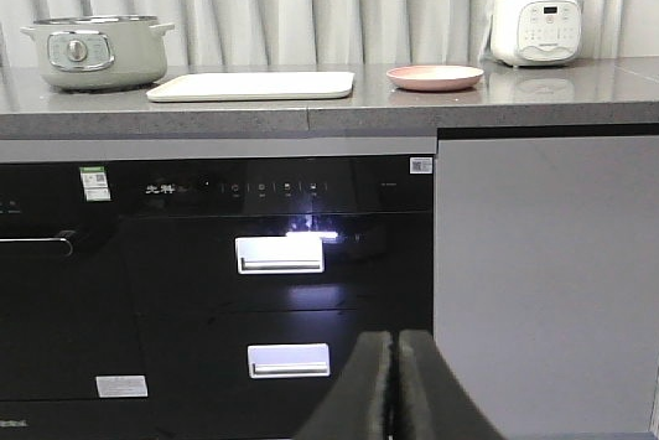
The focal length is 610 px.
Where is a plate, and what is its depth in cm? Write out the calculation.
Pixel: (425, 82)
Opposite edges: (389, 78), (480, 78)
Size in pixels = 480 - 389 = 91 px
Physical size ≈ 18.1 cm
Distance from the camera = focal length · physical size / size in pixels = 610 · 18.1 / 91 = 121.3 cm
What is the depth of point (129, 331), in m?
1.22
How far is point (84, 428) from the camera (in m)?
1.29
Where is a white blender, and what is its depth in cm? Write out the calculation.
Pixel: (538, 6)
Opposite edges: (494, 6), (582, 6)
Size in pixels = 582 - 494 = 88 px
Physical size ≈ 19.6 cm
Distance from the camera = focal length · physical size / size in pixels = 610 · 19.6 / 88 = 135.9 cm
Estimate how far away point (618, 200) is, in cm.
111.0
